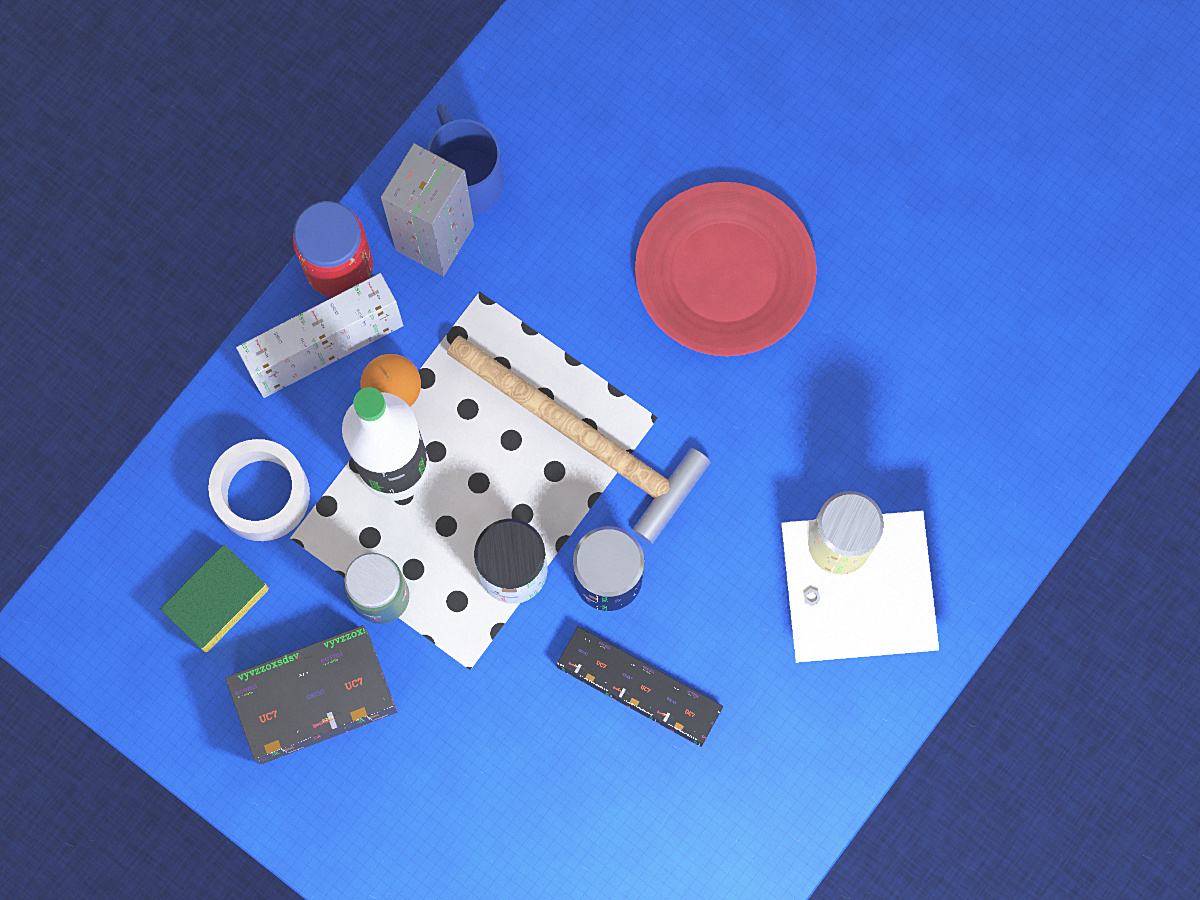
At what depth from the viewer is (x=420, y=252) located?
2643mm

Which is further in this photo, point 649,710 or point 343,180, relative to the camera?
point 343,180

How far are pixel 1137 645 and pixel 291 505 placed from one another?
1.479m

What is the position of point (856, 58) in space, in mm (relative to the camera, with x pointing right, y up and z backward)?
(290, 443, -2746)

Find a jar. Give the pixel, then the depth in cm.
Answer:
(376, 588), 249.7 cm

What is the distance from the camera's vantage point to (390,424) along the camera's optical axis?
2.414m

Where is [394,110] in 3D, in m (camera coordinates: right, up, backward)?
(-0.314, 0.519, -3.710)

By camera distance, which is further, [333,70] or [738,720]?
[333,70]

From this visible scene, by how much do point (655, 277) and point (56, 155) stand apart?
54.10 inches

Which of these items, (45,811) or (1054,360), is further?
(45,811)

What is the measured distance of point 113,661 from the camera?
260.0cm

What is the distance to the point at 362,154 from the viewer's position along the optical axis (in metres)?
3.695

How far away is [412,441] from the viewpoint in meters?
2.457

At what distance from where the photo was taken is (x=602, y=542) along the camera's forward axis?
2516 mm

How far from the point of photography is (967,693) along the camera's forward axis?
3.521 metres

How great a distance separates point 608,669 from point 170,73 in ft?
5.131

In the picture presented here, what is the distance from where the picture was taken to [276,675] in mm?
2535

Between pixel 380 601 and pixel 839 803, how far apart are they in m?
0.531
